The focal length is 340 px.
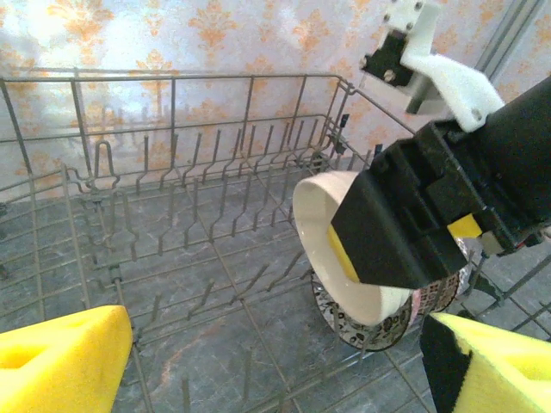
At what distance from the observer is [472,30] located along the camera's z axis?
608 millimetres

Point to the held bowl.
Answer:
[337,259]

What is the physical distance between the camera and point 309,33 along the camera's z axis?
1.556 feet

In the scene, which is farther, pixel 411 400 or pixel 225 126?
pixel 225 126

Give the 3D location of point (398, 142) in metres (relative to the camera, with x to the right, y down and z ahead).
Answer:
(0.058, -0.030, 0.155)

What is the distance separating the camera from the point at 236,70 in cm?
46.2

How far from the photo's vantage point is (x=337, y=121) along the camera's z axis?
1.884ft

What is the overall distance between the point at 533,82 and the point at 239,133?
0.551m

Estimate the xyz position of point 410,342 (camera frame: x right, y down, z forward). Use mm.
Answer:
(160, 155, 386)

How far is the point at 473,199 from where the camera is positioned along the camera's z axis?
13.2 centimetres

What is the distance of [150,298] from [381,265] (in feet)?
0.926

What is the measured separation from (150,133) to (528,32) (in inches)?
26.91

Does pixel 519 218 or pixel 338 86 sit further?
pixel 338 86

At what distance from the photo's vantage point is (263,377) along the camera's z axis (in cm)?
32.7

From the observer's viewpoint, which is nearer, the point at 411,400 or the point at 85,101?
the point at 411,400

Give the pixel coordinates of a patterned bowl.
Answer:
(379,331)

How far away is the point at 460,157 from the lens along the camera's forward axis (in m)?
0.146

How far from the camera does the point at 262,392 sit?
0.316m

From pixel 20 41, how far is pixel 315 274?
387mm
